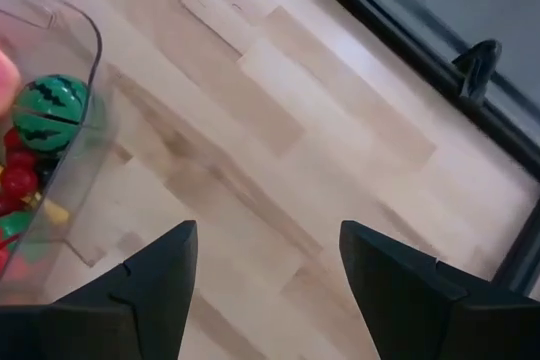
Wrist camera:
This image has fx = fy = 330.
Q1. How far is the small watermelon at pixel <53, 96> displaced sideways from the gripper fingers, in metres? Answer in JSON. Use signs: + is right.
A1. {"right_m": -0.144}

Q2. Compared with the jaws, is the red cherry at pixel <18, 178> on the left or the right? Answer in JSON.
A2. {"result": "left"}

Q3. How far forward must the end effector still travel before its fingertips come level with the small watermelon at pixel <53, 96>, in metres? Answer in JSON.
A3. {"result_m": 0.132}

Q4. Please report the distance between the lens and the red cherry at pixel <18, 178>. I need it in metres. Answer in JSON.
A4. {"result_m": 0.229}

